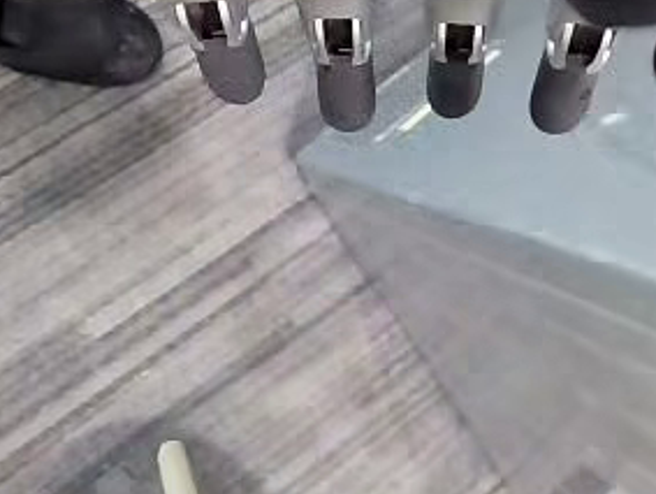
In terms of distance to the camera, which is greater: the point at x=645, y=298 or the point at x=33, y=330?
point at x=33, y=330
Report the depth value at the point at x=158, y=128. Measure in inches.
25.1
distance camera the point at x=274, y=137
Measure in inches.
26.0
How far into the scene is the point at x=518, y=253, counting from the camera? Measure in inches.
11.7
